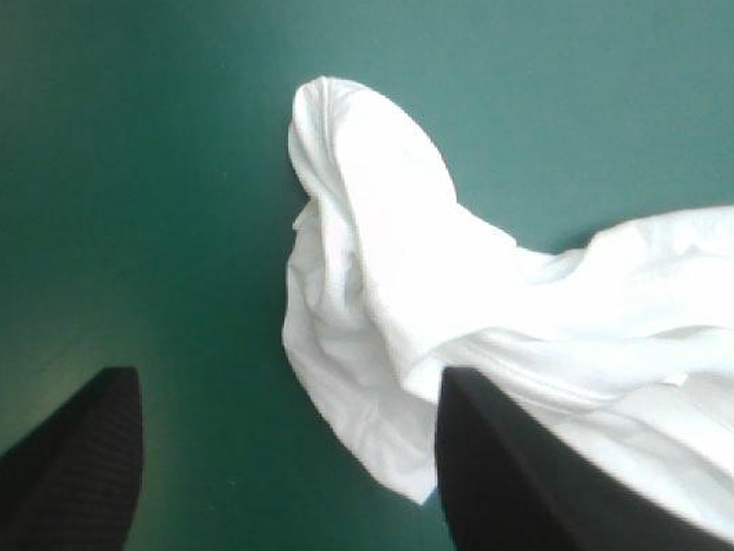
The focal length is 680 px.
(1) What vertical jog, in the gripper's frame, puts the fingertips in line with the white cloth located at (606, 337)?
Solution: 2.3 inches down
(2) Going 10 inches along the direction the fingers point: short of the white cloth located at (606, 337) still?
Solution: no
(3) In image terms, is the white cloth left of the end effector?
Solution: no
